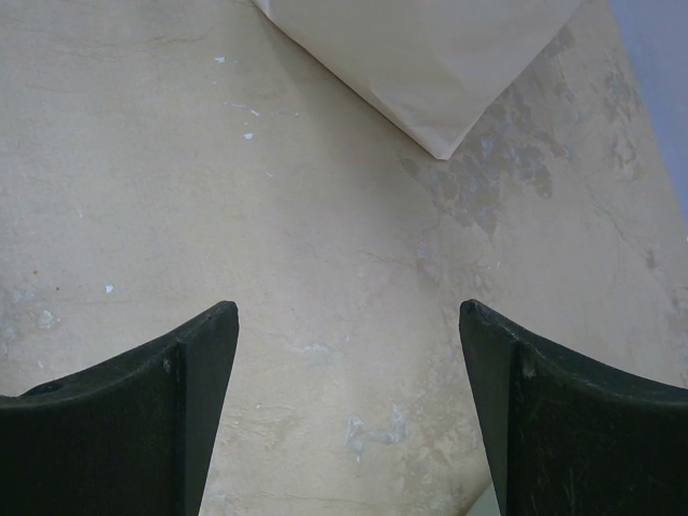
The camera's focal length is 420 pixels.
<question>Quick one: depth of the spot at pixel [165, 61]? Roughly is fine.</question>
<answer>35 cm.</answer>
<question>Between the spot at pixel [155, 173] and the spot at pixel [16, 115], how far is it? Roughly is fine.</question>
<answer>10 cm.</answer>
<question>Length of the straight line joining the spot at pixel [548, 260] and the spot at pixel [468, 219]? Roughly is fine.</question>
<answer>10 cm.</answer>
